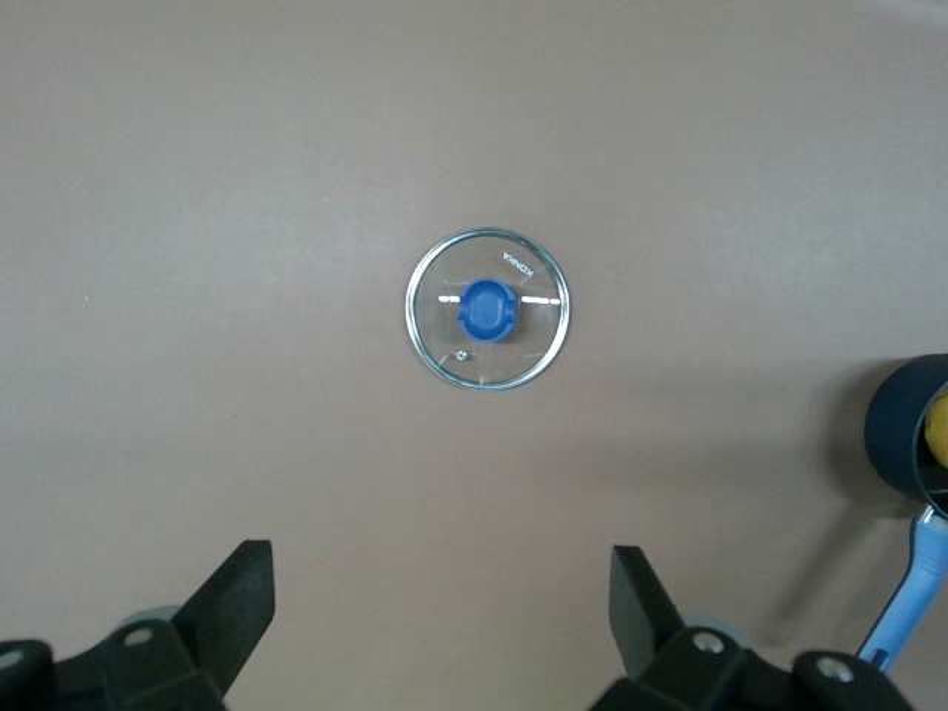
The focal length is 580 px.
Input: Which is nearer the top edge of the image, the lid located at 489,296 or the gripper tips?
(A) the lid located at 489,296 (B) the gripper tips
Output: A
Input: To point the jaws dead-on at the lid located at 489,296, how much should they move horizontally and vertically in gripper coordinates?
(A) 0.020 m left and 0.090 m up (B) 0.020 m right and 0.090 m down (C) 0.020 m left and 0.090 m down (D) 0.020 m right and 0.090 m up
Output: D
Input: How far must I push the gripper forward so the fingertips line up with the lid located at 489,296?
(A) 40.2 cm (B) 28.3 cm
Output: A
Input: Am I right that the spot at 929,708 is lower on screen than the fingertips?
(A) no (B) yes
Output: B
